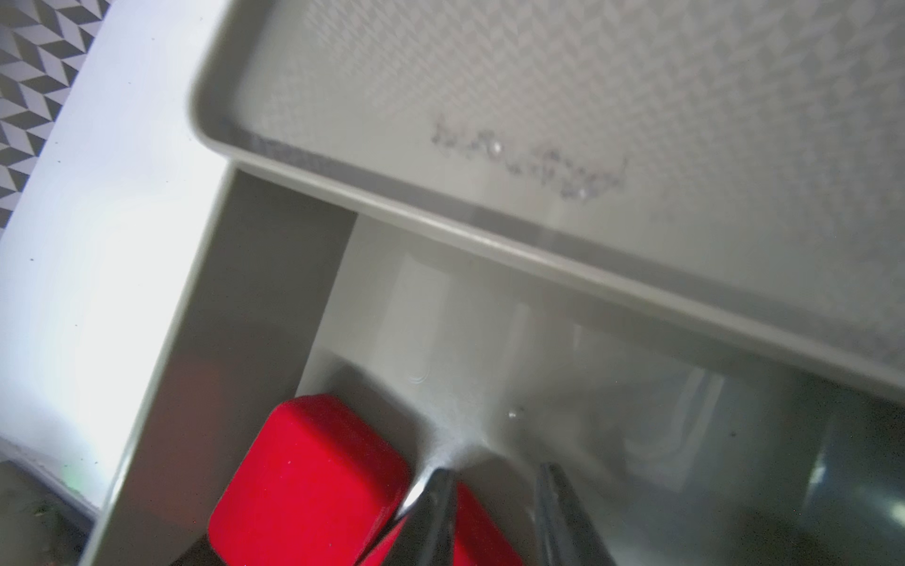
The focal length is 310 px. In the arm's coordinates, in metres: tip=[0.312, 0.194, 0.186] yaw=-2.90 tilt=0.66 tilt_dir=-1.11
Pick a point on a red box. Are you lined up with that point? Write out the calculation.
Red box: at (316, 490)
Where the gripper would land, going straight down: (500, 457)
Offset right in the picture ≈ -0.060 m
Offset up in the picture ≈ -0.008 m
Picture right, in the arm's axes = (cos(yaw), sin(yaw)) = (cos(-2.90), sin(-2.90)) = (-0.971, -0.239)
Picture up, in the arm's axes = (-sin(yaw), cos(yaw)) = (0.239, -0.971)
Move = offset right · picture right + offset up · picture up = -0.060 · (-0.971, -0.239) + (-0.008) · (0.239, -0.971) = (0.056, 0.022) m
New position = tip + move = (0.312, 0.194) + (0.056, 0.022) = (0.368, 0.216) m
Length of the move = √(0.056² + 0.022²) = 0.060 m
Lined up (within 0.02 m)? 0.060 ≥ 0.02, so no
